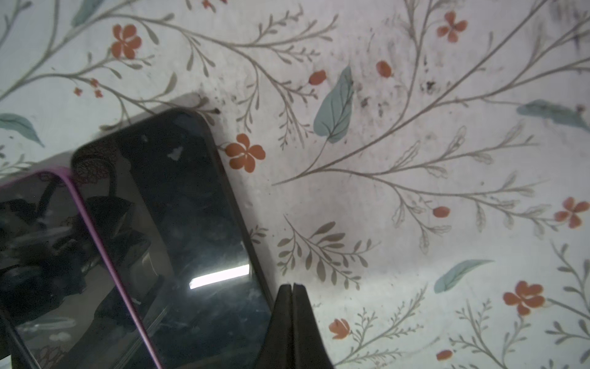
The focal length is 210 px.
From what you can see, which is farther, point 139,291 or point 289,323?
point 139,291

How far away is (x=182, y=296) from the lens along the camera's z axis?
0.350 ft

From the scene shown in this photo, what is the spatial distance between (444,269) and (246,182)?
0.366ft

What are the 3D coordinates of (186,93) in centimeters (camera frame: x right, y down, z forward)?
(-5.3, -4.0, 10.1)

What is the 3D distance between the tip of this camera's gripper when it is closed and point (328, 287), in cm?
2.8

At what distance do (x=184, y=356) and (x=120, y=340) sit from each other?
0.04m

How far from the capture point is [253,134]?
10.3cm

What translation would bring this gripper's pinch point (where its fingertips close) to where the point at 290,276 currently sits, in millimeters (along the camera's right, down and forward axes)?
(0, -1, 18)

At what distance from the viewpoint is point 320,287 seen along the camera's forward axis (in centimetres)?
11.3

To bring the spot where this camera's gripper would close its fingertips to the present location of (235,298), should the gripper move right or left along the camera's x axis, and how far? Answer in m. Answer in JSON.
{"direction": "left", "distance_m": 0.028}

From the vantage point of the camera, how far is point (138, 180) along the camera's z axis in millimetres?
98

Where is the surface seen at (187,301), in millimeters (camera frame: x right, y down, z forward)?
(-55, 59, 107)

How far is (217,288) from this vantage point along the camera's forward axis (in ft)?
0.34

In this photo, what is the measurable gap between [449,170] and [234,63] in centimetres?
11.5

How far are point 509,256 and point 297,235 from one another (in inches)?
4.28

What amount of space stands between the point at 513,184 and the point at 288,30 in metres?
0.13

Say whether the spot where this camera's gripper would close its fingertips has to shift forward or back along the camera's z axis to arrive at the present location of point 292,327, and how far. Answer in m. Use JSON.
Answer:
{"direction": "back", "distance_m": 0.026}

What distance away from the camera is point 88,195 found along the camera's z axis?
0.10 meters

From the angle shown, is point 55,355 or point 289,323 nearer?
point 289,323

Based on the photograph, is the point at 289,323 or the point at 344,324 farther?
the point at 344,324

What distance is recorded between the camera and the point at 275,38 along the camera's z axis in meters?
0.10

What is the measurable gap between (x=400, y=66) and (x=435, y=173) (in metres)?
0.05

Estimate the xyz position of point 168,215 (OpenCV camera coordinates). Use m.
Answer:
(-0.060, 0.016, 0.100)

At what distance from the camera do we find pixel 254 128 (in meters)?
0.10

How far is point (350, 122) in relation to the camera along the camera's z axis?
100 millimetres
